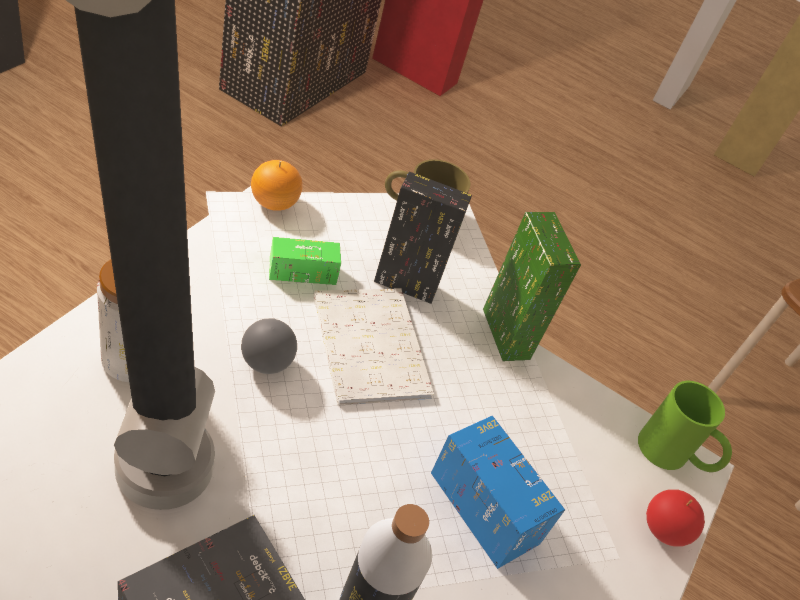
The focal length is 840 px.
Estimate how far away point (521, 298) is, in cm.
105.8
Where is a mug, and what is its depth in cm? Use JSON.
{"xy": [682, 434], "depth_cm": 100.4}
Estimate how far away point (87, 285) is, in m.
2.220
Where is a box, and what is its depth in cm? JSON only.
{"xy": [421, 236], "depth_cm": 108.2}
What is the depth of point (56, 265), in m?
2.243
